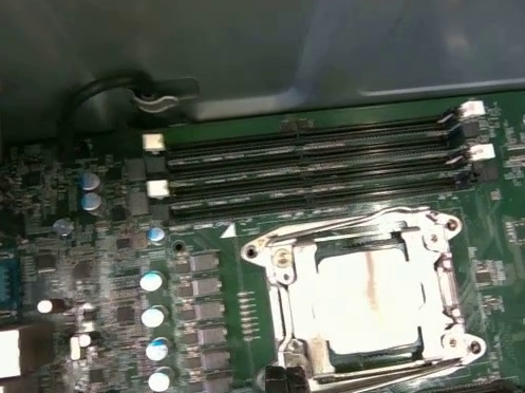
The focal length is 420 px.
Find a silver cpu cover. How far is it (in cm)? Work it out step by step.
Location: (362, 286)
Opposite edges: (273, 318), (454, 282)
Apparent size = √((454 - 273)² + (318 - 282)²) = 185 px
Real size ≈ 8.3 cm
Distance from the camera = focal length · real size / apparent size = 420 · 8.3 / 185 = 18.8 cm
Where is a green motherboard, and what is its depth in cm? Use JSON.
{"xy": [130, 234], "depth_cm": 18.6}
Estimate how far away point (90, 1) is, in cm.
11.6
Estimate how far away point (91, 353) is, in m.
0.178
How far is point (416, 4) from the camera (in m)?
0.133
